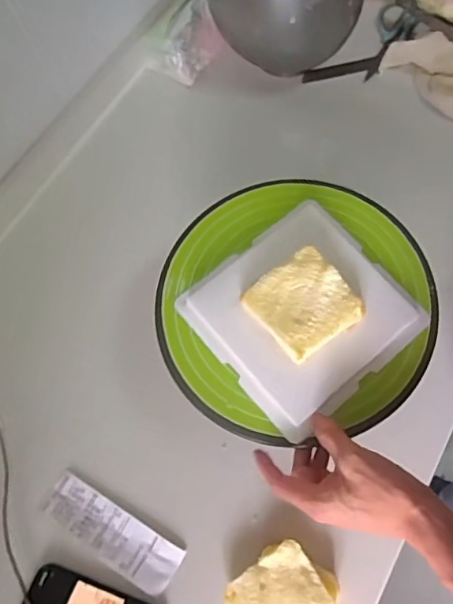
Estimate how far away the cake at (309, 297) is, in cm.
52.8
